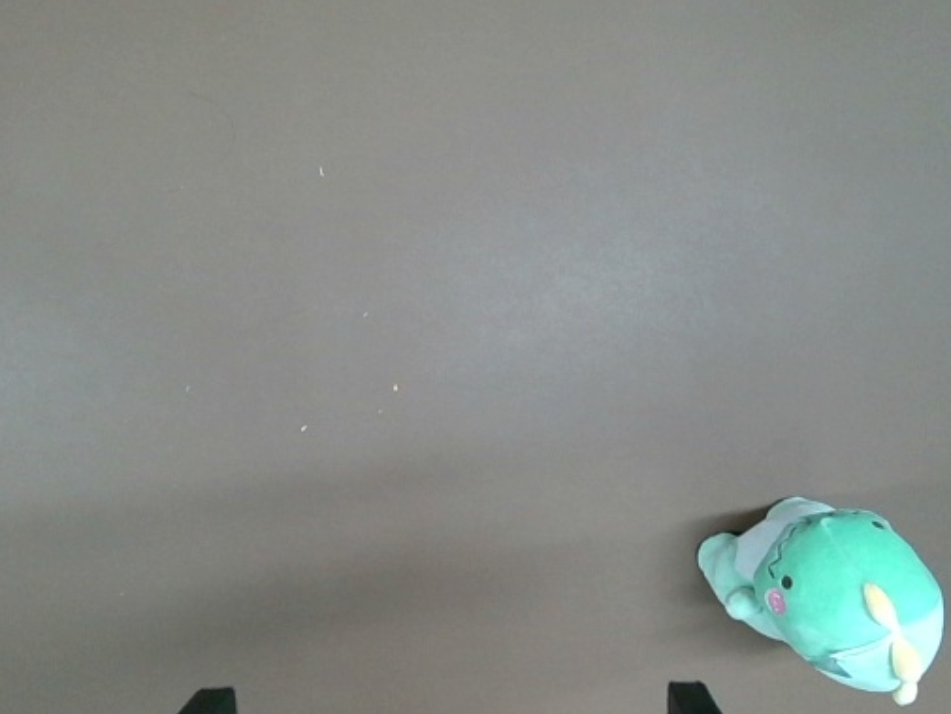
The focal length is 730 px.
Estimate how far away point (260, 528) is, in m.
0.594
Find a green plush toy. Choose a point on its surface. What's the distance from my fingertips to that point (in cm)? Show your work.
Where the fingertips would meet: pixel (453, 698), depth: about 16.4 cm
Green plush toy: pixel (822, 575), depth: about 43.0 cm
Ahead = object depth - fingertip depth = 43.0 - 16.4 = 26.6 cm
Right of the fingertips: about 20.1 cm
Down from the fingertips: about 2.5 cm
Straight-line distance = sqrt(ahead^2 + right^2 + down^2) = sqrt(26.6^2 + 20.1^2 + 2.5^2) = 33.4 cm
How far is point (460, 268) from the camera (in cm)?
57.7
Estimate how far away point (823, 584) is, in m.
0.428
